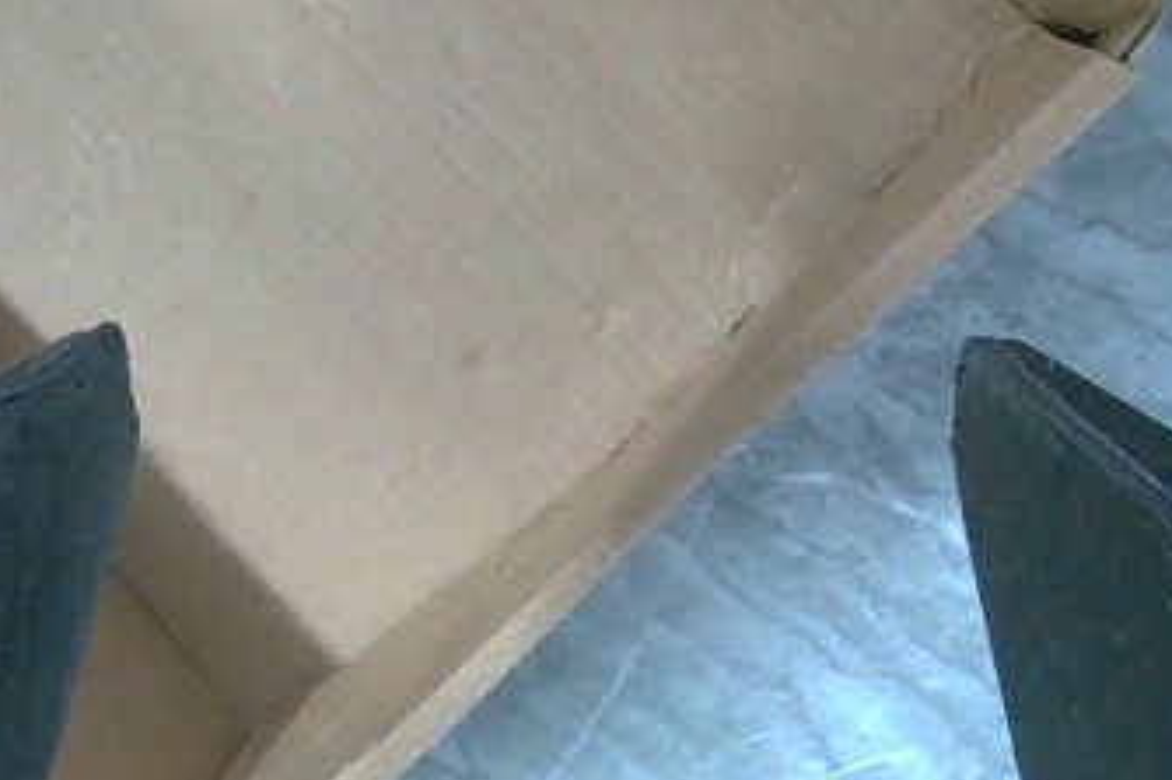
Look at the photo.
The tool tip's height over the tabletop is 3.8 inches.
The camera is 9.4 inches above the tabletop.
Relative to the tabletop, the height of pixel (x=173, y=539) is 0.0 inches.
